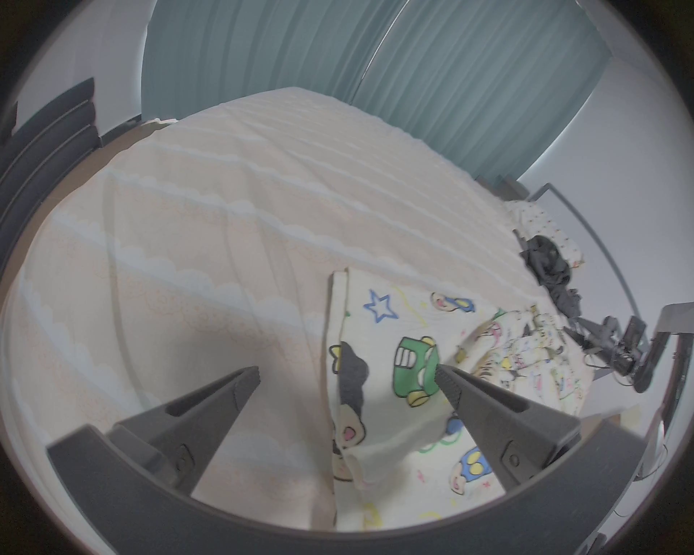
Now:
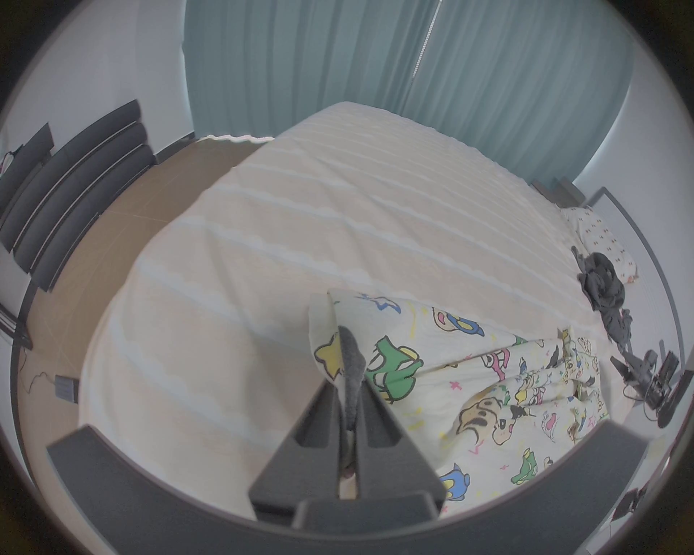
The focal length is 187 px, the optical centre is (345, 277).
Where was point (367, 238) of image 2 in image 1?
[267, 178]
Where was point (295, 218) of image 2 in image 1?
[196, 162]
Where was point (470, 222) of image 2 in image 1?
[397, 184]
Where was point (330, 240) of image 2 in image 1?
[224, 178]
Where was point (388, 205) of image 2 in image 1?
[302, 157]
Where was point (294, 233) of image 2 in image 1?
[190, 173]
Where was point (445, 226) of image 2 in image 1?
[366, 180]
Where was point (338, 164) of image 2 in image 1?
[260, 126]
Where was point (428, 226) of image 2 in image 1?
[345, 177]
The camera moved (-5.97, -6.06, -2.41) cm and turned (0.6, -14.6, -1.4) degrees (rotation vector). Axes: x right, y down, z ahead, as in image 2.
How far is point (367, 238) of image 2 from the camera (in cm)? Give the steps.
Match in image 1: (267, 178)
Lens distortion: too large to triangulate
Depth: about 22.2 cm
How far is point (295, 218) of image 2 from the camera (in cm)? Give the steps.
Match in image 1: (196, 162)
Lens distortion: too large to triangulate
Depth: about 21.8 cm
